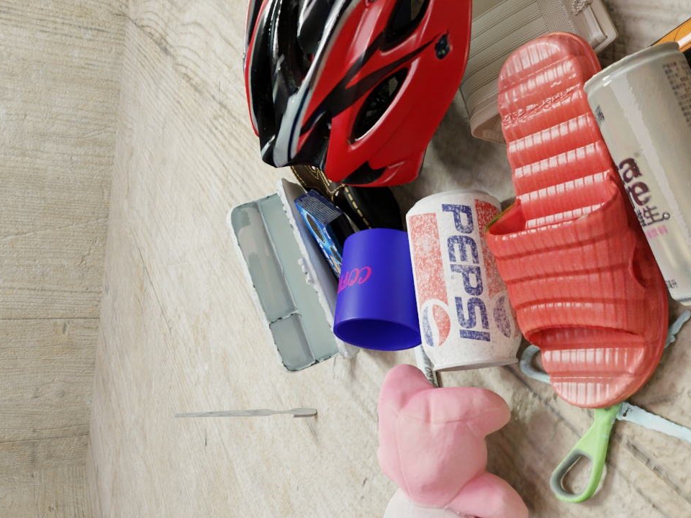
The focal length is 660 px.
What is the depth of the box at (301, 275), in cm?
71.9
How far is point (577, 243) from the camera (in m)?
0.394
